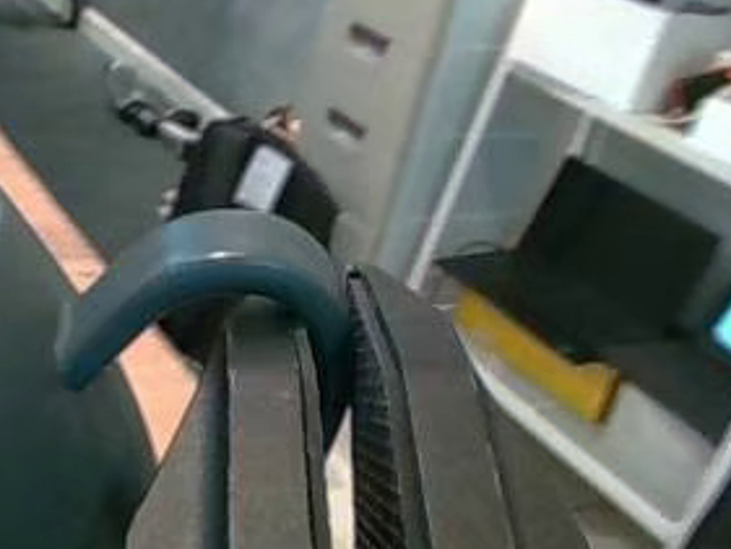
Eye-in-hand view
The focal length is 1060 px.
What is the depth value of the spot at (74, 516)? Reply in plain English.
In camera coordinates, the spot at (74, 516) has a depth of 10.3 cm.

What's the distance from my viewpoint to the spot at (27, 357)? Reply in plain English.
The spot at (27, 357) sits 10.3 cm from the camera.

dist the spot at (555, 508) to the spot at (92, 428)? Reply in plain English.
The real-world distance between the spot at (555, 508) and the spot at (92, 428) is approximately 5.1 cm.

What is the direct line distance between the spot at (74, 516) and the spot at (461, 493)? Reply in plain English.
Measured point to point, the spot at (74, 516) and the spot at (461, 493) are 4.6 cm apart.

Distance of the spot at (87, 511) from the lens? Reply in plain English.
The camera sees the spot at (87, 511) at a depth of 10.5 cm.

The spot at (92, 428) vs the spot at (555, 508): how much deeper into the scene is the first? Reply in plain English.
The range offset of the spot at (92, 428) beyond the spot at (555, 508) is 3.0 cm.

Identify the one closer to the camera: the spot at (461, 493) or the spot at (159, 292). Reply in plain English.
Measured from the camera, the closer of the spot at (461, 493) and the spot at (159, 292) is the spot at (461, 493).

